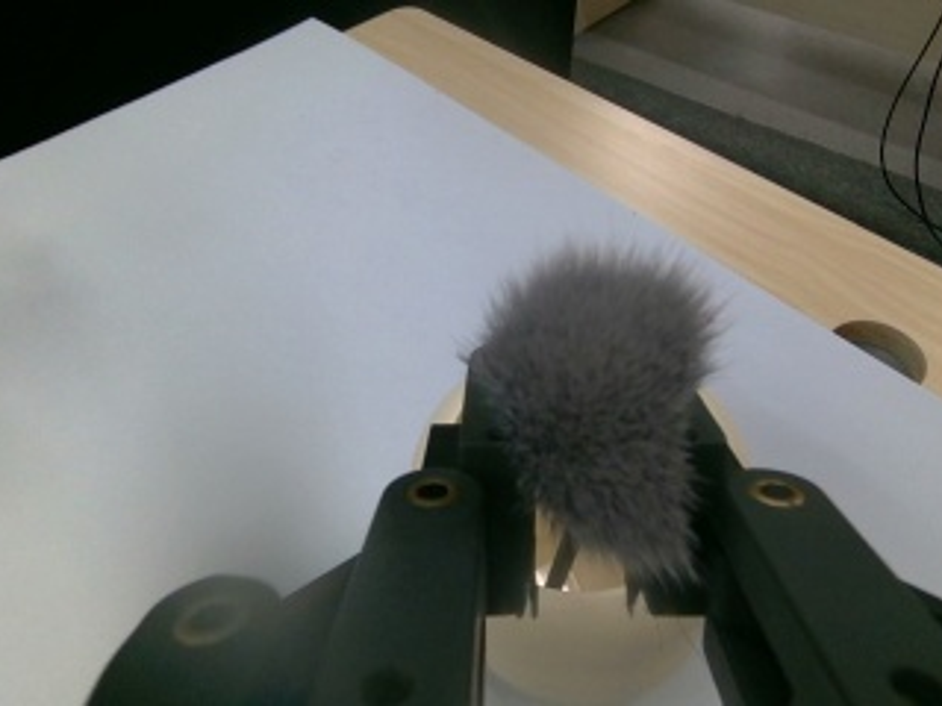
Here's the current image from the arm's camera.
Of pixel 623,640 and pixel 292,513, pixel 292,513 is lower.
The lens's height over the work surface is 264 millimetres.
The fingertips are 169 millimetres off the work surface.
